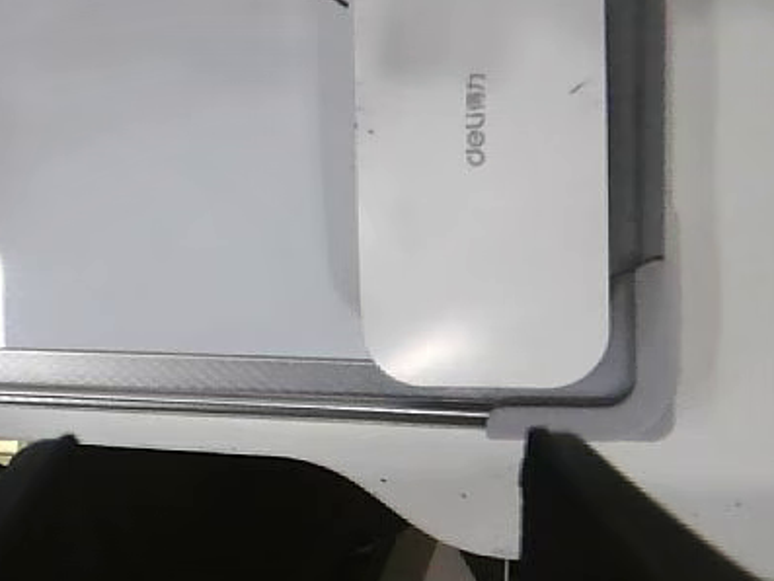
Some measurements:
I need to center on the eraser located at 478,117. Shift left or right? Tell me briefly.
It's right for the eraser located at 478,117.
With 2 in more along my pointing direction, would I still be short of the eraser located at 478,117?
yep
